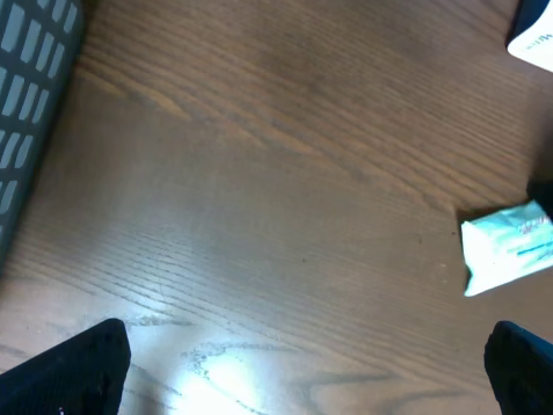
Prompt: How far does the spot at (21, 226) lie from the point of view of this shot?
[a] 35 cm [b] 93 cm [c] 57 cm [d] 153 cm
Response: a

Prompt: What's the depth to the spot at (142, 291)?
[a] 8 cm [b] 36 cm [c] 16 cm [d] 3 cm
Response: b

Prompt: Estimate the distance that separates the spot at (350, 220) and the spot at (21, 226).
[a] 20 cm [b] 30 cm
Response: b

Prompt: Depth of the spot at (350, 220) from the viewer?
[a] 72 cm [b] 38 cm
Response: b

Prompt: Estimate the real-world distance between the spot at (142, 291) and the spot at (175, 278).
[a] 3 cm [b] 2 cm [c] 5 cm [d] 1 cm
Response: a

